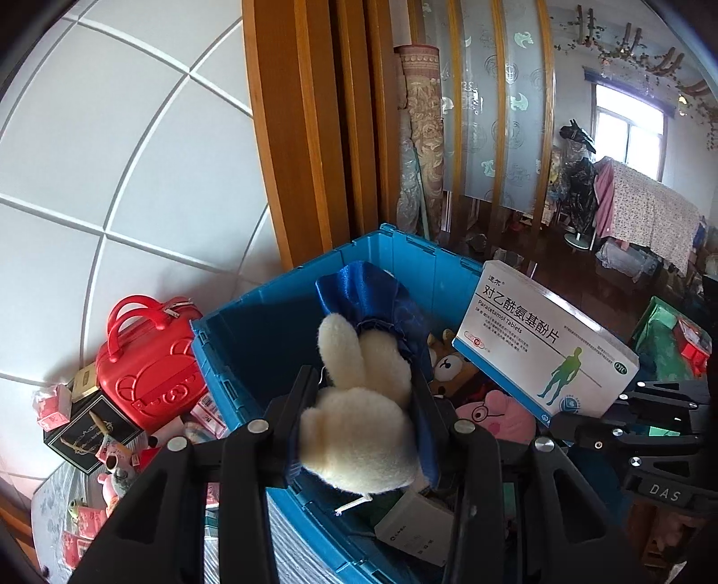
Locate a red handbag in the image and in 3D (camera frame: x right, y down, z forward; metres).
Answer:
(143, 364), at (-0.431, 0.120, 0.419)

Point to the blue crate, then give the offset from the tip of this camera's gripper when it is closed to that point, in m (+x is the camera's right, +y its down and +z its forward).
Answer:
(251,332), offset (-0.177, 0.011, 0.302)

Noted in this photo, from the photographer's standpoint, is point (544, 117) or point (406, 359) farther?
point (544, 117)

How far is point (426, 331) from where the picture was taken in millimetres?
136

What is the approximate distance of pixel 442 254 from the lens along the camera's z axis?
44.7 centimetres

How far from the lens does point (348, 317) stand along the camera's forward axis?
0.392 ft

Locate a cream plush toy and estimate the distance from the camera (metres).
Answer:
(359, 431), 0.084 metres

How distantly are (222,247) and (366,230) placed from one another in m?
0.466

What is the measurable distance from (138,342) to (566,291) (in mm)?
2868

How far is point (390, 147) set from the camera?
2.705 feet

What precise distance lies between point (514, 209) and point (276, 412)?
4.611 ft

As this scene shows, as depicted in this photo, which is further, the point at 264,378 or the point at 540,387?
the point at 264,378

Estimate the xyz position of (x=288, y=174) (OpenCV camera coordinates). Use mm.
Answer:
(-179, -332, 633)

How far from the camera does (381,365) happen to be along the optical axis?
10.6cm

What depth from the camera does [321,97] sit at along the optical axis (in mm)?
544

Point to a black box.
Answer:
[90, 431]

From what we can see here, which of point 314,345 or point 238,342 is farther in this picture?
point 314,345

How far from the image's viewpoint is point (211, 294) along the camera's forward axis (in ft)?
2.333

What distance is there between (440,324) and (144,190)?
71.8cm

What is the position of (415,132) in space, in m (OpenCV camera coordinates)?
(0.224, -0.680, 0.927)

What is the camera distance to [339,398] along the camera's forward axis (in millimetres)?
93
